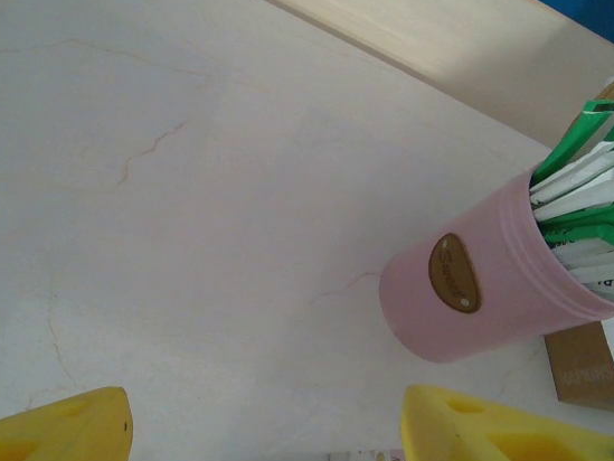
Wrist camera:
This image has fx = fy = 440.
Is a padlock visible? no
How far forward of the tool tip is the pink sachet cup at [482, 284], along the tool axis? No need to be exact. roughly 18 cm
